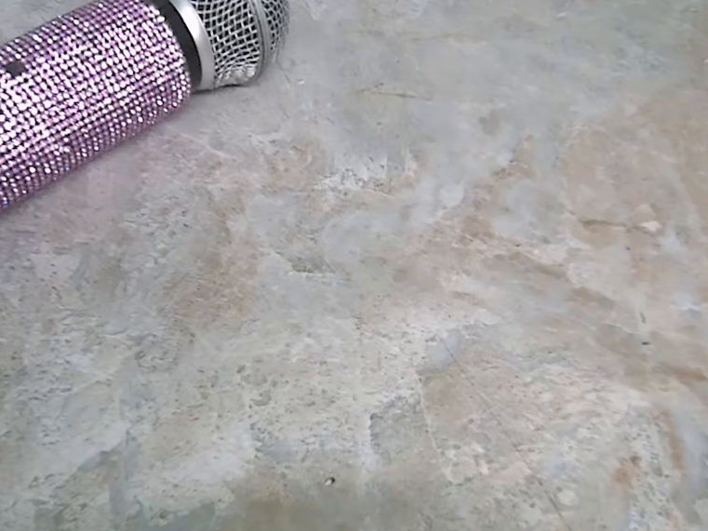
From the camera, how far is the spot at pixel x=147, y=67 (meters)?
The camera is 0.229 m from the spot at pixel x=147, y=67.
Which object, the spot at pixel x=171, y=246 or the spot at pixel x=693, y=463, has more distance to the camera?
The spot at pixel x=171, y=246, by depth.
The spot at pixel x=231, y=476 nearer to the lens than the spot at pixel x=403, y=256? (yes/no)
yes
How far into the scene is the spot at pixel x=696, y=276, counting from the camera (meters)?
Approximately 0.234 m.
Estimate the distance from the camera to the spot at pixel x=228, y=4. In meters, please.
Roughly 0.243 m.
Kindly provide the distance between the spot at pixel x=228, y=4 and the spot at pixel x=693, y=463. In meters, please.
Around 0.218 m, point to point.
